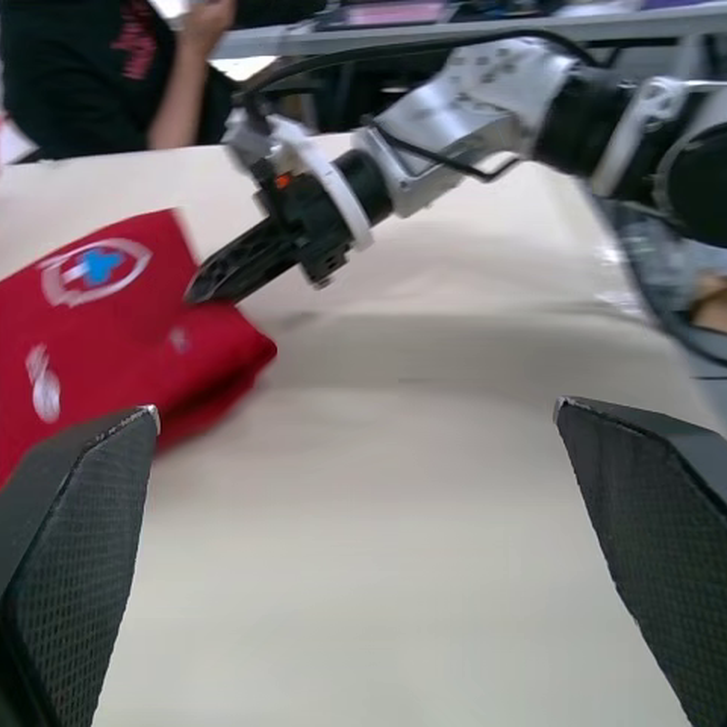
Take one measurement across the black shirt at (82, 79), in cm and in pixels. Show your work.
Physical size ≈ 25.0 cm
Endpoints: (3, 79), (167, 79)
Size in the image = 167 − 3 = 164 px
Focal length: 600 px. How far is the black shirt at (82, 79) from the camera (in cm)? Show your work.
Distance from the camera = focal length × physical size ÷ size in the image = 600 × 25.0 ÷ 164 = 91.5 cm
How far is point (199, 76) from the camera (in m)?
0.969
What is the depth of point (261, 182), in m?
0.336
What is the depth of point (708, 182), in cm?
28.2
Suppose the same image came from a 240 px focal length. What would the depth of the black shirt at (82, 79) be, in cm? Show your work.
Distance from the camera = focal length × physical size ÷ size in the image = 240 × 25.0 ÷ 164 = 36.6 cm
